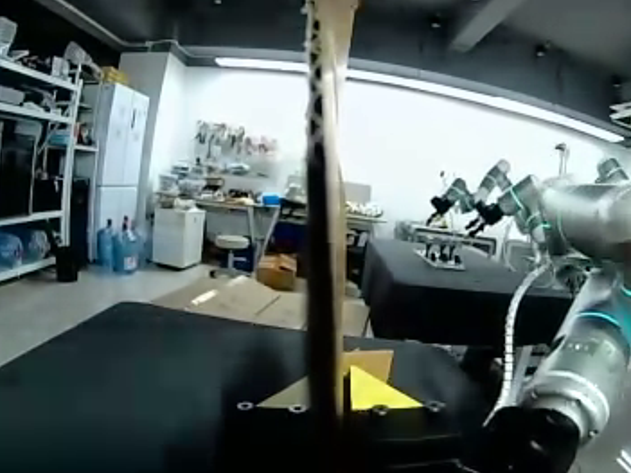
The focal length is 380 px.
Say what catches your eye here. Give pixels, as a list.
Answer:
- cardboard [326, 171]

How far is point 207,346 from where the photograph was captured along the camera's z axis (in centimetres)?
58.8

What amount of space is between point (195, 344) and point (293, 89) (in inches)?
189.19

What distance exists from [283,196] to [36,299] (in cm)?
311.5

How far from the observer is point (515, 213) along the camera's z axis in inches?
52.88

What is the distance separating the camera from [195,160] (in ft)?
16.157

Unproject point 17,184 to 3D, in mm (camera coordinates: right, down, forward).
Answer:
(-2472, -417, 2398)

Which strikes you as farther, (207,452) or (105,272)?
(105,272)

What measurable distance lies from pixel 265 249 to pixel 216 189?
1.115 meters

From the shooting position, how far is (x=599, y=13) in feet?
8.374

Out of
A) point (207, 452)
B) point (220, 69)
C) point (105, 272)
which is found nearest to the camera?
point (207, 452)

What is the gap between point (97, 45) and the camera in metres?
3.891

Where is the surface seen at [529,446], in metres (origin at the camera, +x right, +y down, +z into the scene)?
(0.152, 0.154, 0.212)

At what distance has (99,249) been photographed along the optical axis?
3.371 meters

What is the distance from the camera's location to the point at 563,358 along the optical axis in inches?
11.73

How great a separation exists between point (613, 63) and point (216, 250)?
5.687m

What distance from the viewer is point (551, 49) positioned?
3839mm

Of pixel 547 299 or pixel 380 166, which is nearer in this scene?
pixel 547 299
